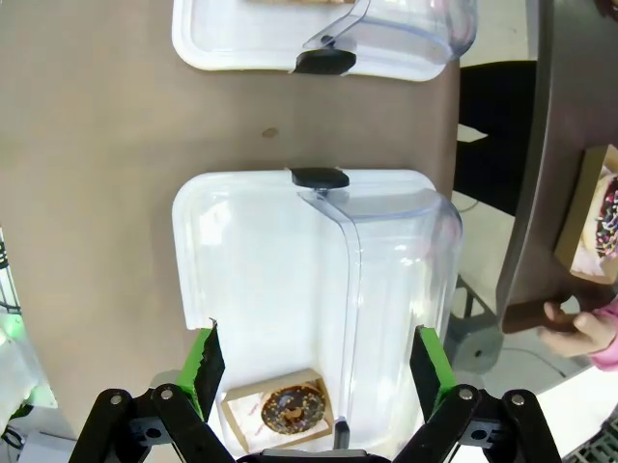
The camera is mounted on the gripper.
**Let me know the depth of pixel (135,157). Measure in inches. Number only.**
13.4

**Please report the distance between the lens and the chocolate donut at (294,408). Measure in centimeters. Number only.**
45.5

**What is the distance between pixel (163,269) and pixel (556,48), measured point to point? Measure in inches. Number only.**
18.8

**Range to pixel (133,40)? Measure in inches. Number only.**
11.7

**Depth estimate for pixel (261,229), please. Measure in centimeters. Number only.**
39.1

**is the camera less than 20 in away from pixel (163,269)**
Yes

